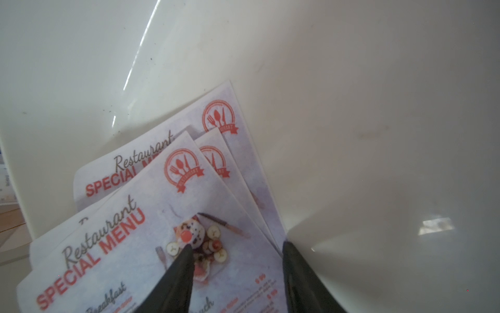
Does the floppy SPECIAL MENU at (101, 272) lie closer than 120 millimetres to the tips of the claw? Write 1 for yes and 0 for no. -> 1
